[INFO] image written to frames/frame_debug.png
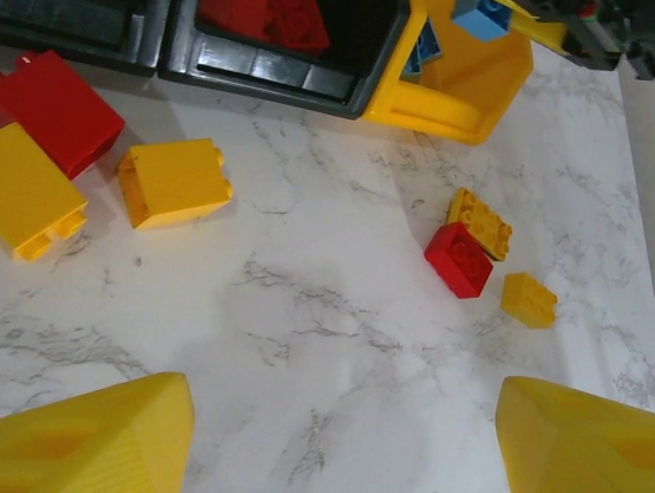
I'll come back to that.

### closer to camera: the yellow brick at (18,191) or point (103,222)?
yellow brick at (18,191)

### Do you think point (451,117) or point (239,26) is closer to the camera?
point (239,26)

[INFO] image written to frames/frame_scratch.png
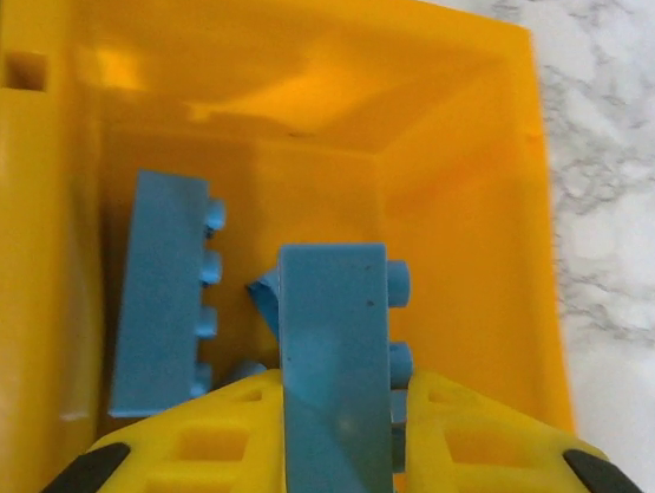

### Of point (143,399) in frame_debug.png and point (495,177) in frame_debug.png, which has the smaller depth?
point (143,399) in frame_debug.png

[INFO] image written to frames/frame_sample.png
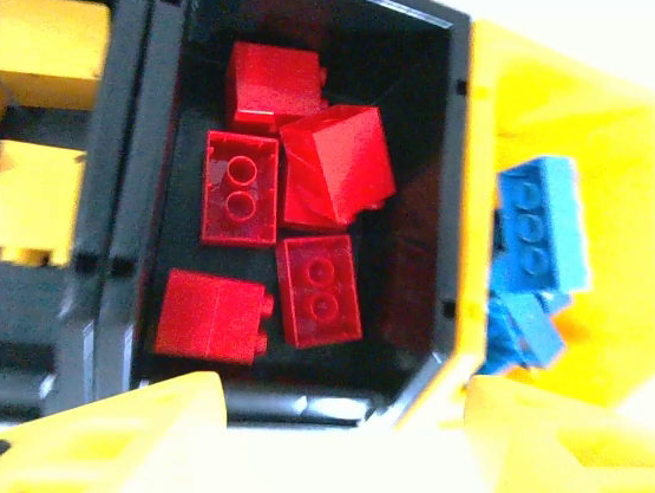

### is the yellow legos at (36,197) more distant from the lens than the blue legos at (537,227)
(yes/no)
no

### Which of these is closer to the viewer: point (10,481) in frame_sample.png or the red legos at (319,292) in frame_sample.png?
point (10,481) in frame_sample.png

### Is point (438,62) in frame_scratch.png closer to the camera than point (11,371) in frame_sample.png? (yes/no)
yes

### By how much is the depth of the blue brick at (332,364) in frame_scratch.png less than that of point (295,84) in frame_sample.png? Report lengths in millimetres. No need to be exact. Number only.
129

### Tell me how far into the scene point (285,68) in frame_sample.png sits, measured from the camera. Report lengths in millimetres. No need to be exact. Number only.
209

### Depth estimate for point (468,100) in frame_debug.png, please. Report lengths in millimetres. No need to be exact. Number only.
352

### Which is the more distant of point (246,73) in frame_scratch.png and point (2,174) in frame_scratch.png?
point (246,73) in frame_scratch.png

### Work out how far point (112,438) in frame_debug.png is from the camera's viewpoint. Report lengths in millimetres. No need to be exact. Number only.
66

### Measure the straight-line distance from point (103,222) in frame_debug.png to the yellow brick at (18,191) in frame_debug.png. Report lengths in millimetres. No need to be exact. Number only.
46

